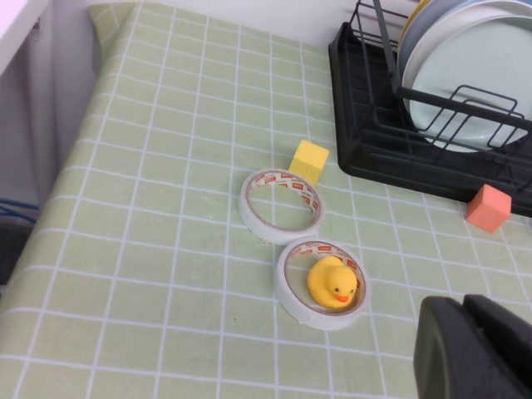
In the real world, how wide is the yellow duck in mm? A rough figure will do. It's about 48 mm across.
Tell me the distance between the yellow duck near column 331, row 282 and the rack near column 383, row 149. Measure in mm. A rough figure will do. Somewhere around 219 mm.
Find the depth of the yellow duck. Measure in mm. A rough figure will do. It's about 463 mm away.
